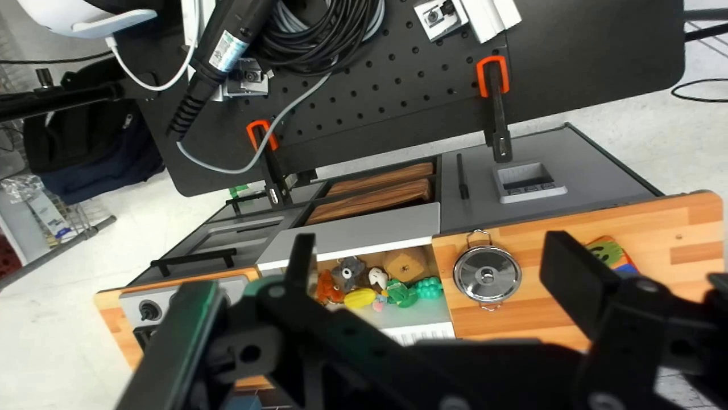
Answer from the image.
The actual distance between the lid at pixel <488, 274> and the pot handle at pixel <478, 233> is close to 6.7 cm.
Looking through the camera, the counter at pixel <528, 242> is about 65.2 cm away.
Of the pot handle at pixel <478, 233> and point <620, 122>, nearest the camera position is the pot handle at pixel <478, 233>.
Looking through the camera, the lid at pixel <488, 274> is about 66.3 cm away.
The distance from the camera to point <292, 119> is 52.4 cm.
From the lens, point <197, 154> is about 58.6 cm away.
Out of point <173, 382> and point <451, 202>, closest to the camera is point <173, 382>.
